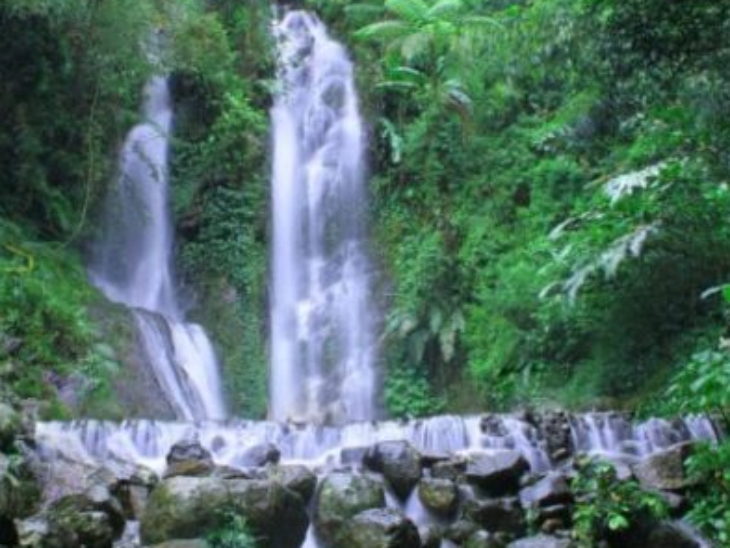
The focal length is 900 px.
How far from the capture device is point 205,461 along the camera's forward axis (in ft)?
31.8

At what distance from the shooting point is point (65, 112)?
14.7 meters

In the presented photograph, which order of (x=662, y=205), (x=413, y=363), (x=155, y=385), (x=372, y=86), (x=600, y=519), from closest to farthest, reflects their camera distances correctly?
(x=600, y=519) → (x=662, y=205) → (x=155, y=385) → (x=413, y=363) → (x=372, y=86)

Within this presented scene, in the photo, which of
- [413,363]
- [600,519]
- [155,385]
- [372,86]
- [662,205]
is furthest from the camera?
[372,86]

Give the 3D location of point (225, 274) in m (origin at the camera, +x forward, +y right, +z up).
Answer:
(17.60, -2.72, 0.00)

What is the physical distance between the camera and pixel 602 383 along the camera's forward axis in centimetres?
1246

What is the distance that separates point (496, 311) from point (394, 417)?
2.83 metres

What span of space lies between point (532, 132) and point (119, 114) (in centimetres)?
743

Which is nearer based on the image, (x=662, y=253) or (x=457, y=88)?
(x=662, y=253)

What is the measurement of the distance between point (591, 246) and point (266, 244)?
337 inches

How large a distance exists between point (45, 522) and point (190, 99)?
12914 mm

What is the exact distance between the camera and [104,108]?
610 inches

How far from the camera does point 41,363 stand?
38.0 feet

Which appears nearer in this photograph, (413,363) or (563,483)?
(563,483)

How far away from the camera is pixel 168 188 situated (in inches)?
713

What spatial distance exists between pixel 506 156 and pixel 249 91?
6119 mm

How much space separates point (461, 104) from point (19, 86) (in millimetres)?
8267

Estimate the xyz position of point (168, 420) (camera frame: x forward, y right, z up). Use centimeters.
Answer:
(1230, -268, -200)

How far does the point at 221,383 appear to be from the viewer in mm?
15954

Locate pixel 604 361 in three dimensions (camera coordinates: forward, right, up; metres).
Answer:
(12.55, 3.30, -1.20)

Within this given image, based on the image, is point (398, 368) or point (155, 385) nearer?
point (155, 385)

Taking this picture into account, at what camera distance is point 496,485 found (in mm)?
9432

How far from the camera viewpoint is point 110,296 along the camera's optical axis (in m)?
16.5
